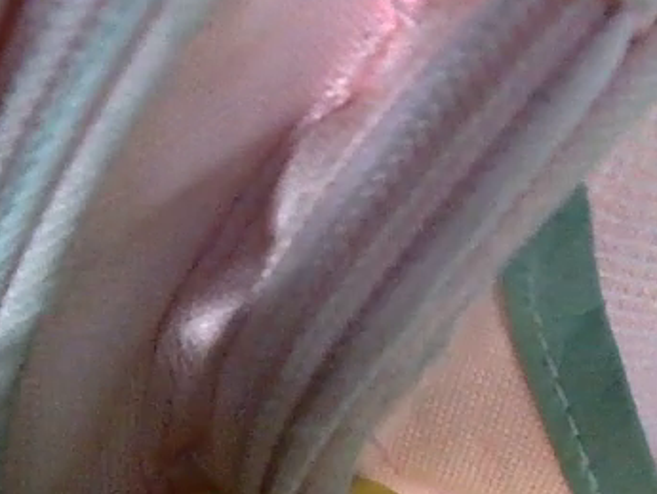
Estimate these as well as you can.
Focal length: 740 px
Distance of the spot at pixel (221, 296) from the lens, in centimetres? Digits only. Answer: 7.6
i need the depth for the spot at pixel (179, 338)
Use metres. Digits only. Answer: 0.078
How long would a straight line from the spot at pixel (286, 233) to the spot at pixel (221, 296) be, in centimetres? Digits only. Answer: 1.0
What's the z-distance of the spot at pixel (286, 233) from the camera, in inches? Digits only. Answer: 2.8
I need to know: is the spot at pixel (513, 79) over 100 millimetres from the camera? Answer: no
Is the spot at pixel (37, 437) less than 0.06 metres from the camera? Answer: no
